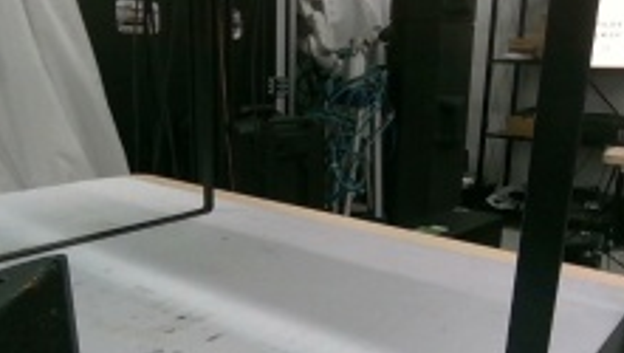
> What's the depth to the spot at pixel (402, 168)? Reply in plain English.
The distance between the lens and the spot at pixel (402, 168) is 2.57m.
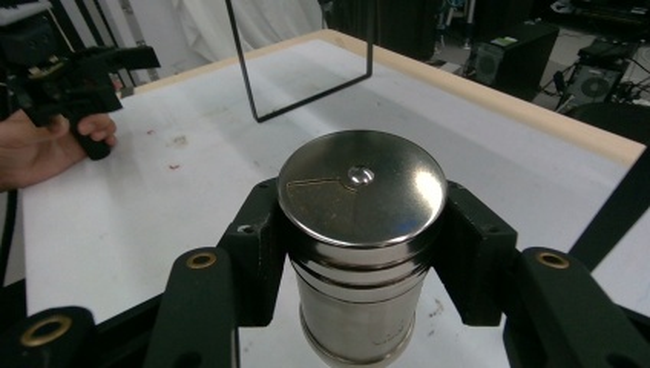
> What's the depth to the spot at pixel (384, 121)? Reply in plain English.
The distance between the lens and the spot at pixel (384, 121) is 0.42m.
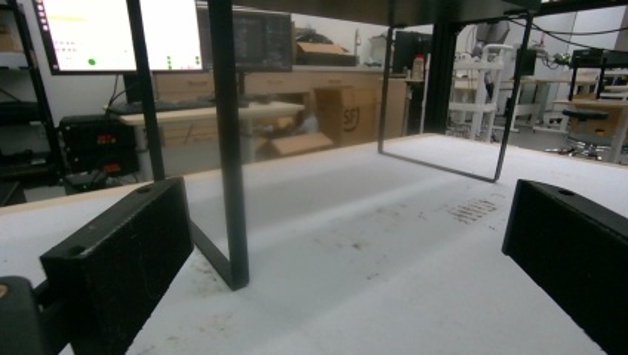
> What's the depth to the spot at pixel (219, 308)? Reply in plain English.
The distance between the lens and the spot at pixel (219, 308) is 0.21m.
